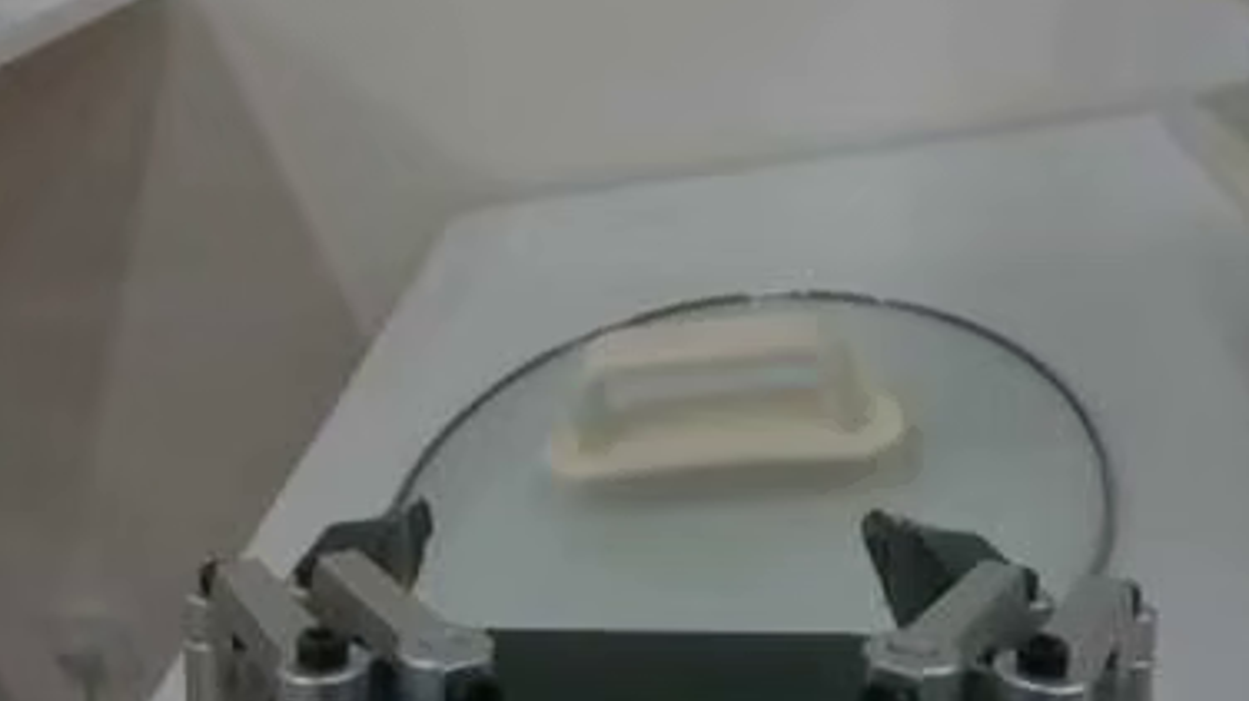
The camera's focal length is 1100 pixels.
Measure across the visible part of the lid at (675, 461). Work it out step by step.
Physical span ≈ 28.6 cm
Edges: (423, 461), (1107, 461)
Span in pixels = 1107 - 423 = 684 px
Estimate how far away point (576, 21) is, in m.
0.71
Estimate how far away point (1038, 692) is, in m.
0.14
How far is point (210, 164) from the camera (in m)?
0.81
